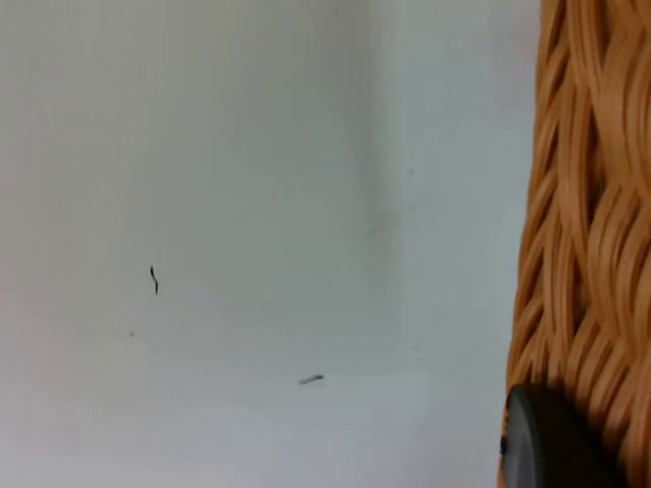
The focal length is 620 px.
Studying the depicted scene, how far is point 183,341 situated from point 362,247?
10.6cm

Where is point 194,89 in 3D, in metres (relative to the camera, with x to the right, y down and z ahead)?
(-0.062, -0.076, 0.288)

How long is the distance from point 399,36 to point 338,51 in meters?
0.037

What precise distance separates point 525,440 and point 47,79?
9.29 inches

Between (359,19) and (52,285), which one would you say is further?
(359,19)

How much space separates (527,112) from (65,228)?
0.265m

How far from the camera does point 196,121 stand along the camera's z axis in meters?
0.290

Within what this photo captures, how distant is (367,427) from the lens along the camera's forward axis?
0.355 meters

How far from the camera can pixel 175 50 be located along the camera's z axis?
11.11 inches

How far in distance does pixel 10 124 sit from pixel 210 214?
0.090 m

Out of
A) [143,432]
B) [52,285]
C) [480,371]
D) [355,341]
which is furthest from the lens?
[480,371]

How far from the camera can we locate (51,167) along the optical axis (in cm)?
26.6

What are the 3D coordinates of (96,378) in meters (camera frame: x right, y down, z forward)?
(-0.106, 0.056, 0.286)

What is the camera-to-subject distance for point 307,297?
32.7 centimetres

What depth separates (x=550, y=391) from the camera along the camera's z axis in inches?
5.26

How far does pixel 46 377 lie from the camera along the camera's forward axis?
0.276 meters

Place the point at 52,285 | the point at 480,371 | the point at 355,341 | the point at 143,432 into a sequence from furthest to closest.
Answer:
the point at 480,371
the point at 355,341
the point at 143,432
the point at 52,285

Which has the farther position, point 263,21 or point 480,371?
point 480,371

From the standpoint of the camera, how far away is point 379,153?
33.5 centimetres

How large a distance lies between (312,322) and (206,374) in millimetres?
61

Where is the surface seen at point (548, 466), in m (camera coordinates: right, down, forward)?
(0.039, 0.038, 0.113)

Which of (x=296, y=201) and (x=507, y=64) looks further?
(x=507, y=64)

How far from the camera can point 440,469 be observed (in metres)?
0.382
